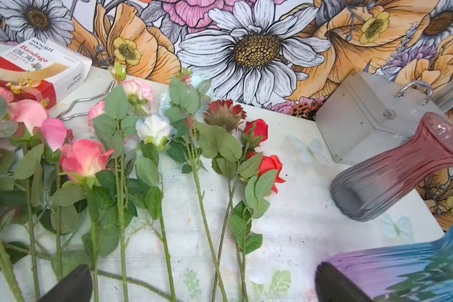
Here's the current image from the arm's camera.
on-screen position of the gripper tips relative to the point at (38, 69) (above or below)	below
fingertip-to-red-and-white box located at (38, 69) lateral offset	left by 11 inches
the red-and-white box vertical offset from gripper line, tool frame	up by 1 inch
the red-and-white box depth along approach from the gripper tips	13 inches
